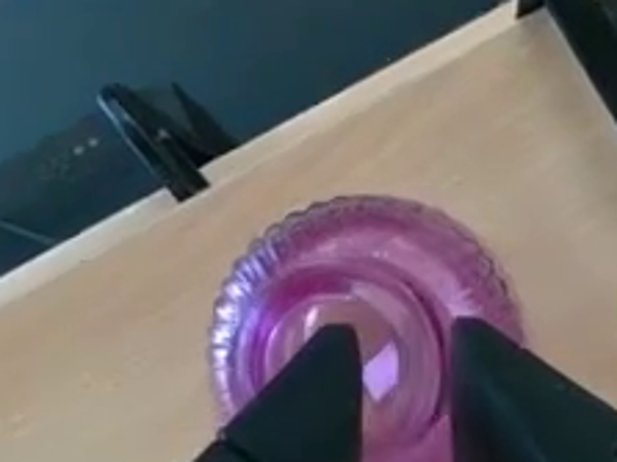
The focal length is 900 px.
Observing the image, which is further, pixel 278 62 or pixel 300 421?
pixel 278 62

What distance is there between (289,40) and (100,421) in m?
1.06

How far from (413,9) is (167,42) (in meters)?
0.36

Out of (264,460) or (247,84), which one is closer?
(264,460)

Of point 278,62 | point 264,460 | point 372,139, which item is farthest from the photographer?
point 278,62

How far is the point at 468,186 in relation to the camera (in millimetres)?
250

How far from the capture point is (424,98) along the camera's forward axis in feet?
0.84

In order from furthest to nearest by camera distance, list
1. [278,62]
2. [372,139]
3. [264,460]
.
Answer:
[278,62], [372,139], [264,460]

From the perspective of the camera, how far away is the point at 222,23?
1.29 metres

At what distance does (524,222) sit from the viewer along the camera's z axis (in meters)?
0.25

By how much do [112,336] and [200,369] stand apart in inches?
1.11

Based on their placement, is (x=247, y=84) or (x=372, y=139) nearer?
(x=372, y=139)

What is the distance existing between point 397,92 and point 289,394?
0.601 feet

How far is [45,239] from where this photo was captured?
2.697 ft

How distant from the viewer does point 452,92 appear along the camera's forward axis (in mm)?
253

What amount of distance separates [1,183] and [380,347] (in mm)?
782

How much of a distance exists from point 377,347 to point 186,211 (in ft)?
0.51

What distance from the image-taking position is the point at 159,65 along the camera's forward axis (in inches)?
51.35

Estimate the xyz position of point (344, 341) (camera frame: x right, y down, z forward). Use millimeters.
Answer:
(4, 12, 99)

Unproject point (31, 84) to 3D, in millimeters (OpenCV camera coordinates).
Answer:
(-412, -219, 1343)

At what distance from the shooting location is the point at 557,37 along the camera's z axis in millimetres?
249

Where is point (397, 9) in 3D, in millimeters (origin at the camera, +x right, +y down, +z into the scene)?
(124, -308, 1243)

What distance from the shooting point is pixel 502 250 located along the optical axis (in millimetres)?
247
